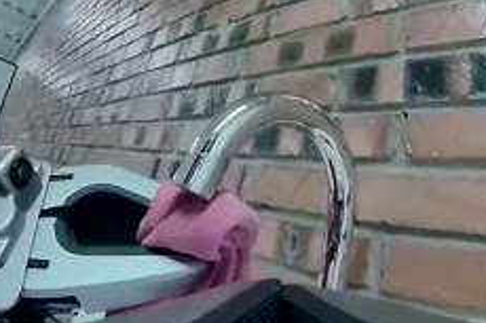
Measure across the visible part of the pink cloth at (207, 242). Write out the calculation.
True size ≈ 6.2 cm
Opposite edges: (141, 232), (250, 249)
Size in the image = √((250 − 141)² + (249 − 232)²) = 110 px
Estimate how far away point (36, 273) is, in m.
0.13
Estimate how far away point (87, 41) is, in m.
1.13
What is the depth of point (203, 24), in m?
0.60
